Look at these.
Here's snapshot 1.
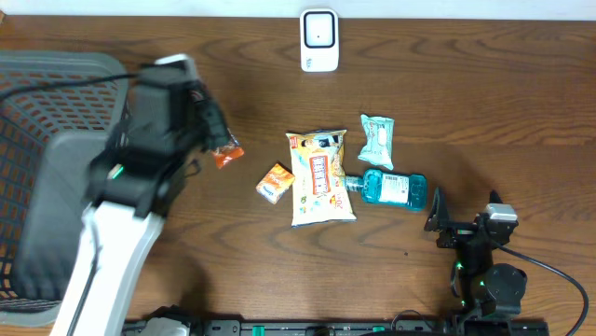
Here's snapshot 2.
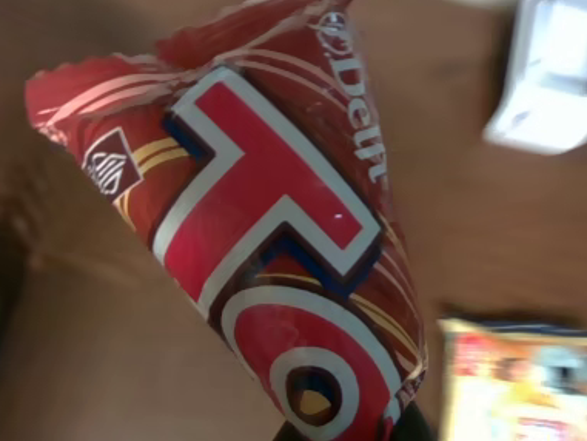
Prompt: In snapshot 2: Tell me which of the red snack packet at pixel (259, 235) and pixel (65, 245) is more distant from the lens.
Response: Pixel (65, 245)

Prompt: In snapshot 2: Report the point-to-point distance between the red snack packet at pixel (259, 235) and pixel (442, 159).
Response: 406 millimeters

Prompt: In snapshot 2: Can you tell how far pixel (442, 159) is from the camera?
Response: 445 millimeters

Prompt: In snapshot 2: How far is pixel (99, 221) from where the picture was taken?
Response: 393 millimeters

